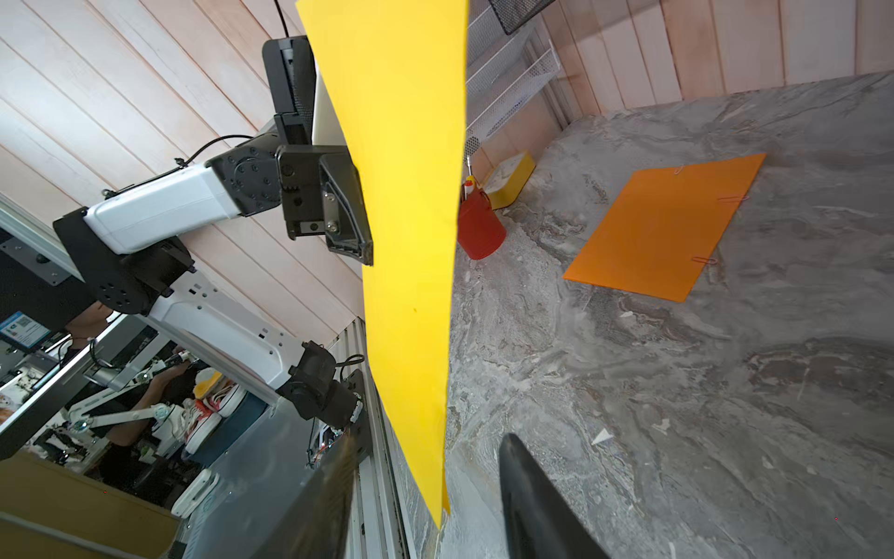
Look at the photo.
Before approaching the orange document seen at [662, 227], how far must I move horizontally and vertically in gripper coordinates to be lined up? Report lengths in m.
right 0.293 meters / down 0.038 meters
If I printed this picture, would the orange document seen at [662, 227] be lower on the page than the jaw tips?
no
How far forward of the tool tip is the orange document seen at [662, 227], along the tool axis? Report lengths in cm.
31.9 centimeters
